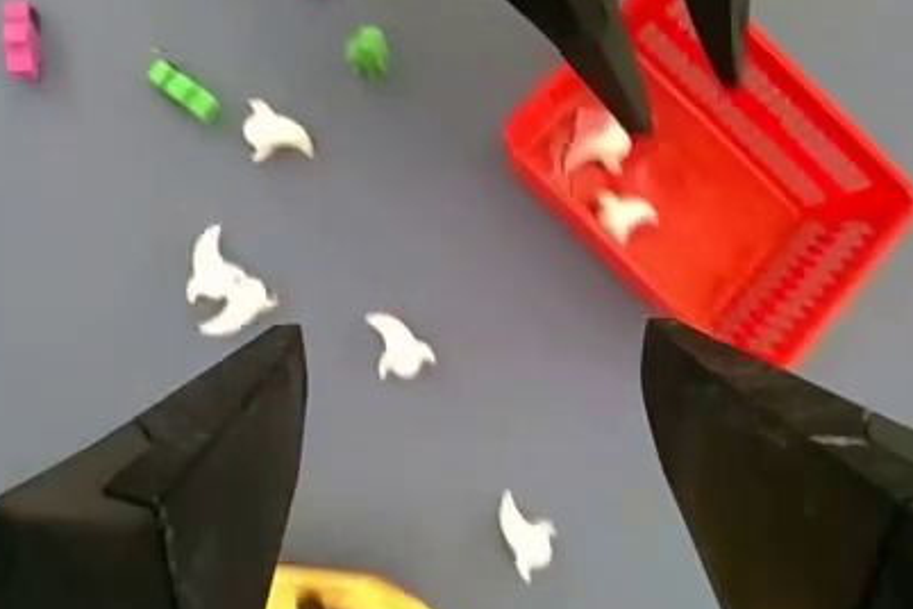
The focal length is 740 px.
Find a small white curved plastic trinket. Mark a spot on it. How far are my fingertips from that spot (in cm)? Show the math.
Where the fingertips would meet: pixel (473, 371), depth ~ 10.9 cm
Small white curved plastic trinket: pixel (275, 132), depth ~ 32.8 cm
Ahead = object depth - fingertip depth = 32.8 - 10.9 = 21.9 cm
Right of the fingertips ~ -6.6 cm
Down from the fingertips ~ -6.8 cm
Straight-line distance = sqrt(ahead**2 + right**2 + down**2) = sqrt(21.9**2 + (-6.6)**2 + (-6.8)**2) = 23.9 cm
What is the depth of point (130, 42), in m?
0.33
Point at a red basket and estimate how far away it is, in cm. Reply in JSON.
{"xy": [784, 201], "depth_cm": 35.9}
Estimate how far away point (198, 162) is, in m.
0.33
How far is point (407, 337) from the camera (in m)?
0.33
